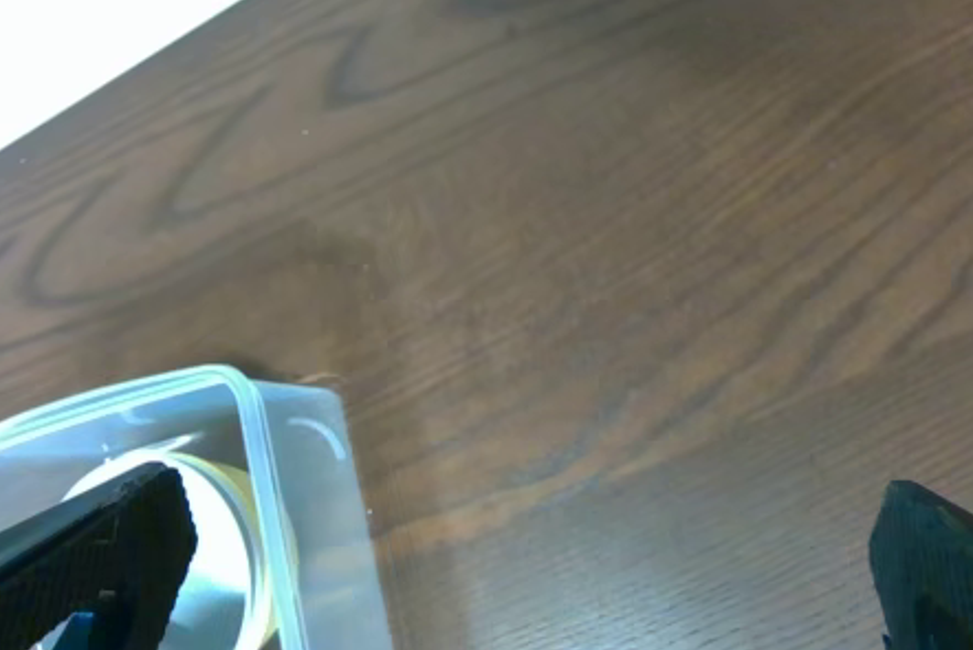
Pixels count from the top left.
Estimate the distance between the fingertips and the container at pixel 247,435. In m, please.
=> 0.223
